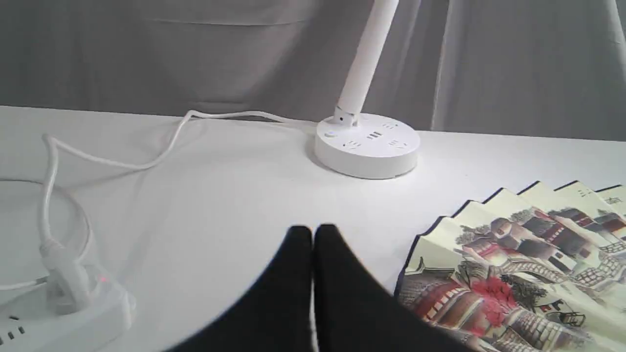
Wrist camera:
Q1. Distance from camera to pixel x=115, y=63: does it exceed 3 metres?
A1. no

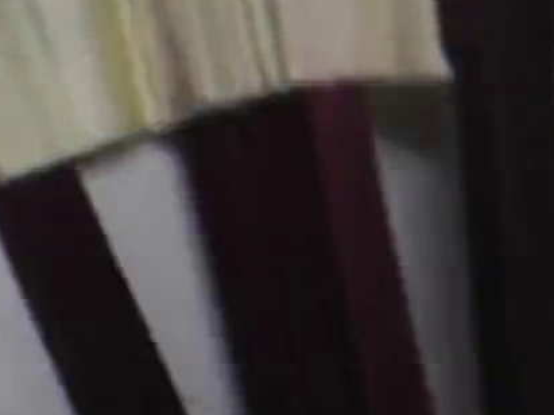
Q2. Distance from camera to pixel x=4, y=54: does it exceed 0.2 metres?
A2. no

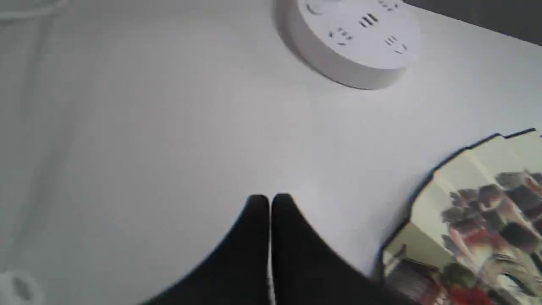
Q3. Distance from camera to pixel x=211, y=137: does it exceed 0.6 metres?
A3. no

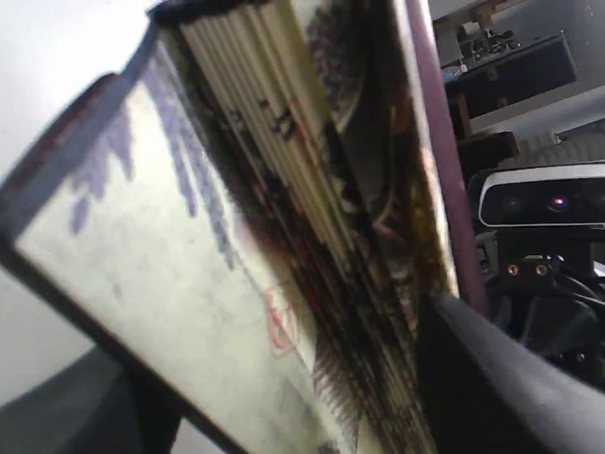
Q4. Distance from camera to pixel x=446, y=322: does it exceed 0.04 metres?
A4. yes

